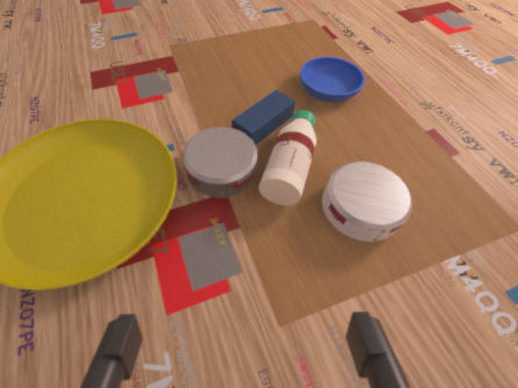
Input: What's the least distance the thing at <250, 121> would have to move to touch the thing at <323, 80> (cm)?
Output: 4.3 centimetres
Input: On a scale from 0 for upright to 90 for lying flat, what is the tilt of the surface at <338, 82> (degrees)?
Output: 90°
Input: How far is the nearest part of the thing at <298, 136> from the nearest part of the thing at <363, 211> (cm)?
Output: 2.3 centimetres
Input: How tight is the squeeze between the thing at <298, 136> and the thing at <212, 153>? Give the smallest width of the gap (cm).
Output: 1.2 centimetres
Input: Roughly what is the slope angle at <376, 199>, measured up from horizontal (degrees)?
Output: 0°
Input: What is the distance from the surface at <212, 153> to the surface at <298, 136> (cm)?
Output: 9.8 centimetres
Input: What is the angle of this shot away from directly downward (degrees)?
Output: 34°
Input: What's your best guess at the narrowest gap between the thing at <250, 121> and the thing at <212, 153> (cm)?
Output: 0.8 centimetres
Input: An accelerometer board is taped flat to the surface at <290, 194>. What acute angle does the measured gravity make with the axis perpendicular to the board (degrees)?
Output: 90°
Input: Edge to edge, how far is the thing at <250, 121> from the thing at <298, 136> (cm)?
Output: 1.4 centimetres
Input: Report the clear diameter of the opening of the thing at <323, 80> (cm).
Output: 8.8 centimetres
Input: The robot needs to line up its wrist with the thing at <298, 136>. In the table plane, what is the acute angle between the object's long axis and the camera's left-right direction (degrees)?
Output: 73°
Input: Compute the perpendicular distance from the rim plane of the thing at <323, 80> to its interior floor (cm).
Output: 1.7 centimetres
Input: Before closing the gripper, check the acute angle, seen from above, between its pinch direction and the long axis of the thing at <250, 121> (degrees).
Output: 45°
